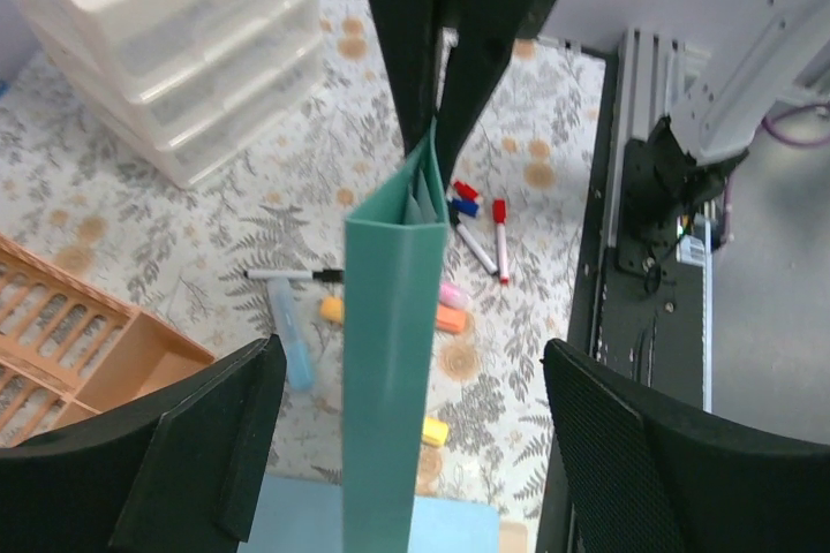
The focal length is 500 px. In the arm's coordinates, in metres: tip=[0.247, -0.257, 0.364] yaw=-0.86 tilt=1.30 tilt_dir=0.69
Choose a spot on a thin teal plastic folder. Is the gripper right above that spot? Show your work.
Thin teal plastic folder: pixel (374, 478)
Where the gripper would land: (411, 344)
Gap right in the image ≈ -0.009 m
Gap up in the image ≈ -0.037 m
Image right, in the arm's axes = (cos(yaw), sin(yaw)) = (cos(-0.86), sin(-0.86)) = (0.652, -0.758)
Image up, in the arm's axes = (-sin(yaw), cos(yaw)) = (0.758, 0.652)
Move = gap right · image right + gap up · image up = -0.009 · (0.652, -0.758) + (-0.037) · (0.758, 0.652) = (-0.034, -0.017) m
New position = tip + move = (0.247, -0.257) + (-0.034, -0.017) = (0.213, -0.274) m
Length of the move = √((-0.034)² + (-0.017)²) = 0.038 m
Lined up (within 0.02 m)? 0.038 ≥ 0.02, so no
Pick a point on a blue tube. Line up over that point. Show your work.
Blue tube: pixel (278, 285)
Where the gripper would land: (411, 344)
Gap right in the image ≈ -0.109 m
Gap up in the image ≈ 0.165 m
Image right, in the arm's axes = (cos(yaw), sin(yaw)) = (cos(-0.86), sin(-0.86)) = (0.652, -0.758)
Image up, in the arm's axes = (-sin(yaw), cos(yaw)) = (0.758, 0.652)
Move = gap right · image right + gap up · image up = -0.109 · (0.652, -0.758) + 0.165 · (0.758, 0.652) = (0.054, 0.190) m
New position = tip + move = (0.247, -0.257) + (0.054, 0.190) = (0.301, -0.067) m
Length of the move = √(0.054² + 0.190²) = 0.198 m
Lined up already (within 0.02 m)? 0.198 ≥ 0.02, so no
